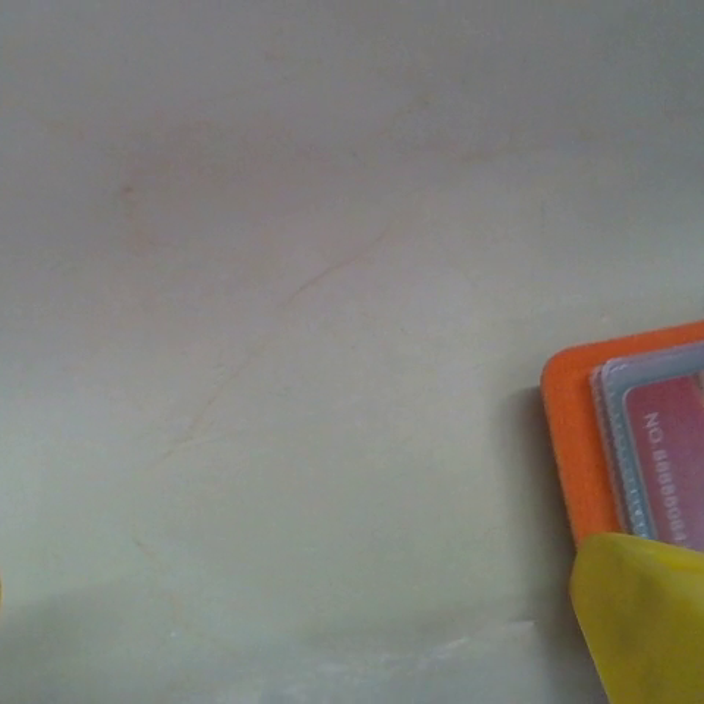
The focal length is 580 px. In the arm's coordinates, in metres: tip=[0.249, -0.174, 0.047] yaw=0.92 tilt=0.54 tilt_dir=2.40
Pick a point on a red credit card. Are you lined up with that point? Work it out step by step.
Red credit card: pixel (681, 417)
Going straight down, the gripper lands at: (274, 524)
Gap right in the image ≈ 0.079 m
Gap up in the image ≈ 0.023 m
Image right, in the arm's axes = (cos(yaw), sin(yaw)) = (cos(0.92), sin(0.92)) = (0.606, 0.796)
Image up, in the arm's axes = (-sin(yaw), cos(yaw)) = (-0.796, 0.606)
Move = gap right × image right + gap up × image up = 0.079 × (0.606, 0.796) + 0.023 × (-0.796, 0.606) = (0.030, 0.077) m
Target = tip + move = (0.249, -0.174) + (0.030, 0.077) = (0.279, -0.097) m
Distance to move = √(0.030² + 0.077²) = 0.083 m
Lined up (within 0.02 m)? 0.083 ≥ 0.02, so no
